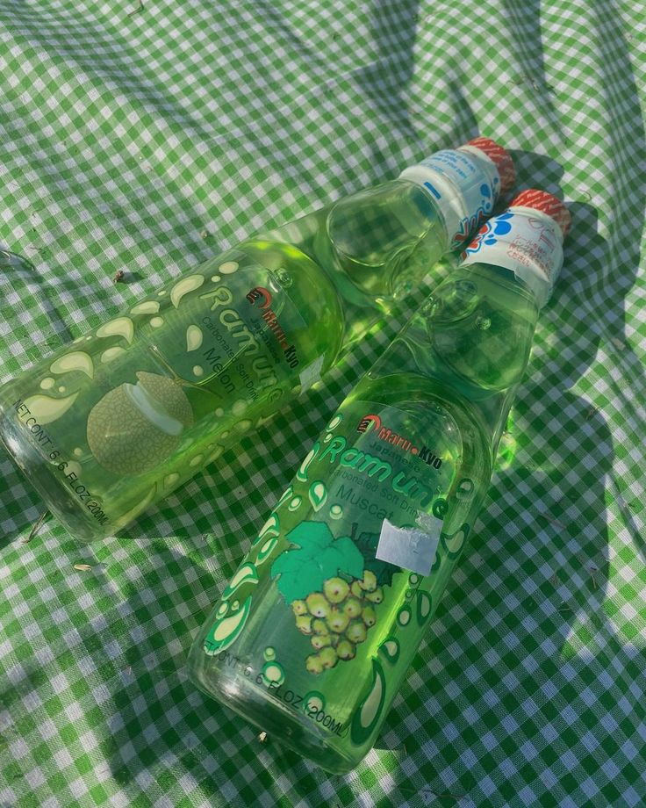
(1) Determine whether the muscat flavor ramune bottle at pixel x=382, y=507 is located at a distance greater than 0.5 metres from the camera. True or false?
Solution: false
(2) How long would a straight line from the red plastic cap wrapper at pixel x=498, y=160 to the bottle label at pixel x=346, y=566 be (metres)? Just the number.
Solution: 0.188
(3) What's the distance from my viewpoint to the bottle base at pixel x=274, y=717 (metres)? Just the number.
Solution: 0.297
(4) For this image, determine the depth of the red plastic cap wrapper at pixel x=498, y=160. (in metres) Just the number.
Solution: 0.400
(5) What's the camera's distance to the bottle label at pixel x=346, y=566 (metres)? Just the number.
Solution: 0.303
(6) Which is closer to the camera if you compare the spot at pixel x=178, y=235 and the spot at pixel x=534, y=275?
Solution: spot at pixel x=534, y=275
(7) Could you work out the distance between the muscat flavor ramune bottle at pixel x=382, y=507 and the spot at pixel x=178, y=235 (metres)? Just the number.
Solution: 0.163
